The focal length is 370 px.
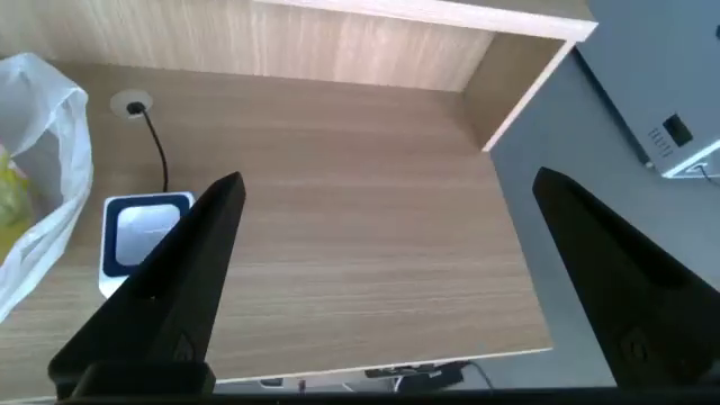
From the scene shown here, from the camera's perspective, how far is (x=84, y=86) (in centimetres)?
50.9

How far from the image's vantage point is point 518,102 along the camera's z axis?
1.842 feet

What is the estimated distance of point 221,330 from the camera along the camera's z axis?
408 mm

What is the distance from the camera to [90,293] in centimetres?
39.7

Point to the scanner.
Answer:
(142, 230)

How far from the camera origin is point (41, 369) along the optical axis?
1.161 feet

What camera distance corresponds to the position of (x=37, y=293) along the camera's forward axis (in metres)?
0.382

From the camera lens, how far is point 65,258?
0.405m

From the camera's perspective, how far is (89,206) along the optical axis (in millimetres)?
440
